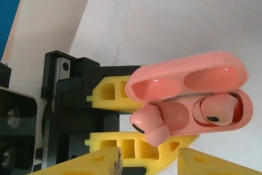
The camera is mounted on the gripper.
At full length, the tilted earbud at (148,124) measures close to 1.9 cm.
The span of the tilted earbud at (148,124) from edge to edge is 1.2 cm.
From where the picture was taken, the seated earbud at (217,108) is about 8.6 cm away.
